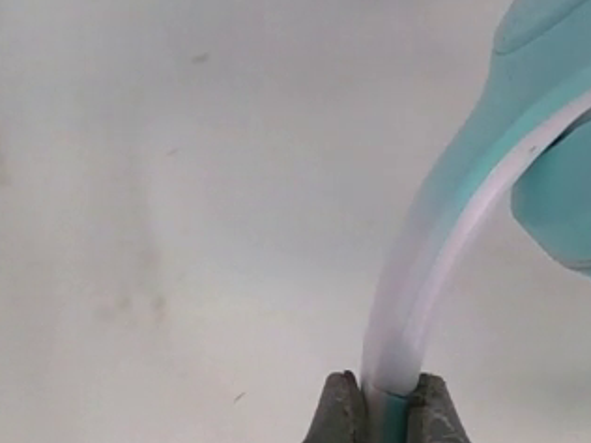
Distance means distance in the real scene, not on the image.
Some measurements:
measured distance the spot at [144, 146] to the spot at [410, 258]	184 mm
the spot at [296, 359] depth	284 mm
3D distance between the spot at [247, 320] and the spot at [296, 359]	22 mm
estimated 3D distance, the spot at [199, 111] to the spot at [4, 109]	73 mm
the spot at [144, 146] depth value	294 mm
the spot at [199, 111] depth	288 mm
